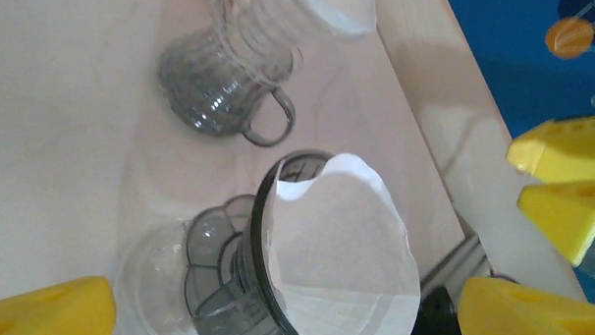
Operator: If the end effector travels 0.2 m straight along where it's pointed, does it stop short of the handle at (282, 98)?
Options: Yes | No
Robot: Yes
Operator: In which direction and by how much should the end effector translate sideways to align with the handle at (282, 98), in m?
Robot: left 0.003 m
